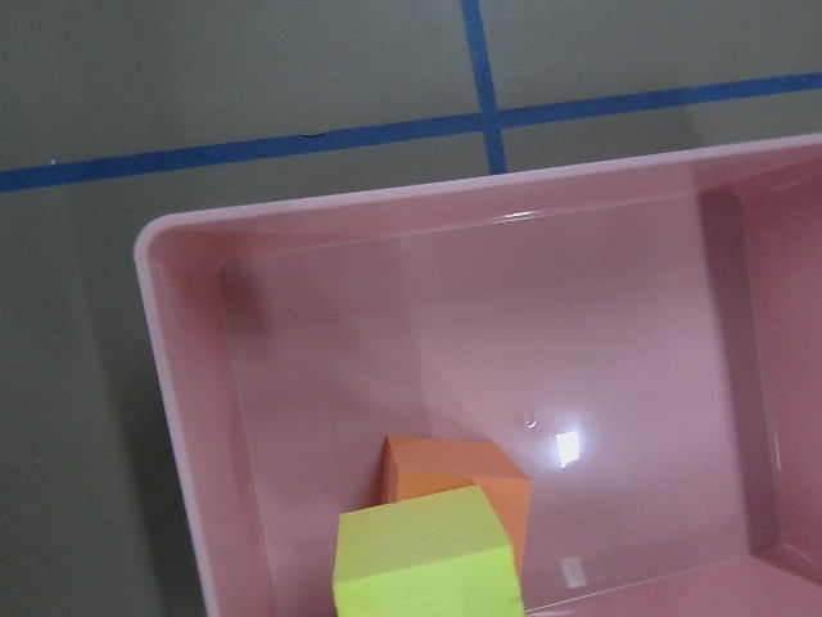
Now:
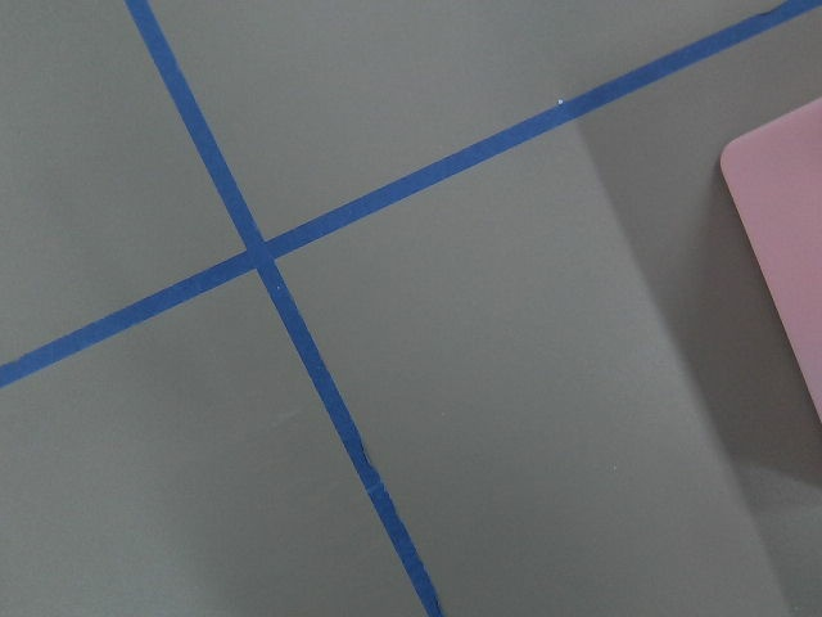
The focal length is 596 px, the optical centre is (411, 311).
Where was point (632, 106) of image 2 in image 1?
[136, 188]
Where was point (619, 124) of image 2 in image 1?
[117, 203]
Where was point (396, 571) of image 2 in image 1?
out of view
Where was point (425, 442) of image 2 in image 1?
out of view
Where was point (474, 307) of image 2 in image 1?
out of view
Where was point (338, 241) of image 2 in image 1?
out of view
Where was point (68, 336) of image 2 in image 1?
out of view
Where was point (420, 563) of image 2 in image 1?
out of view
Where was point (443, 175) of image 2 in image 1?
out of view
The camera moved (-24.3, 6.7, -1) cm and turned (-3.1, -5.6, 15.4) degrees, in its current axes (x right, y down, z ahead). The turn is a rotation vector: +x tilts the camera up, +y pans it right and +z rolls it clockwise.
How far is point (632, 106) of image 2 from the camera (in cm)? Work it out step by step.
Match in image 1: (136, 188)
Lens distortion: small
Corrected for the turn = (136, 188) rotated by (3.1, 5.6, -15.4) degrees = (175, 228)
Disparity in x = 175 − 632 = -457 px
Pixels from centre = 175 − 411 = -236 px
Depth = (focal length × move right − pixels from centre × move ahead) / disparity = (596 × (-24.3) − (-236) × (-1)) / (-457) = (-14482.8 − 236) / (-457) = -14718.8 / (-457) = 32.2 cm
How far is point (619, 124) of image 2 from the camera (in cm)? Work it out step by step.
Match in image 1: (117, 203)
Lens distortion: small
Corrected for the turn = (117, 203) rotated by (3.1, 5.6, -15.4) degrees = (163, 247)
Disparity in x = 163 − 619 = -456 px
Pixels from centre = 163 − 411 = -248 px
Depth = (focal length × move right − pixels from centre × move ahead) / disparity = (596 × (-24.3) − (-248) × (-1)) / (-456) = (-14482.8 − 248) / (-456) = -14730.8 / (-456) = 32.3 cm
